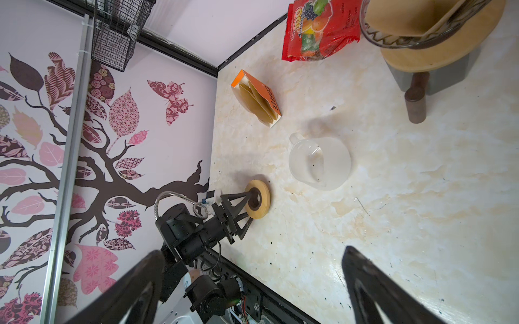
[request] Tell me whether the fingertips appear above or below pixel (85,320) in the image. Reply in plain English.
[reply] In the image, the fingertips are above pixel (85,320).
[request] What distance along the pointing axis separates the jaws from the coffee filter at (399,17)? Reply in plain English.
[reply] In the pointing direction, the distance still to close between the jaws and the coffee filter at (399,17) is 18.4cm.
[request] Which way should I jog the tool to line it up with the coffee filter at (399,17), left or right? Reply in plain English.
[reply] For alignment with the coffee filter at (399,17), the direction of travel is right.
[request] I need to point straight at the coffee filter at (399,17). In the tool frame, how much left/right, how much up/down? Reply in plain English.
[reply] The in-plane displacement from the gripper axis to the coffee filter at (399,17) amounts to 17.0cm to the right and 12.4cm up.
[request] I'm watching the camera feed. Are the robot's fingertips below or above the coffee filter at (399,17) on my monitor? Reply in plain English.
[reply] In the 2D image, the robot's fingertips are below the coffee filter at (399,17).
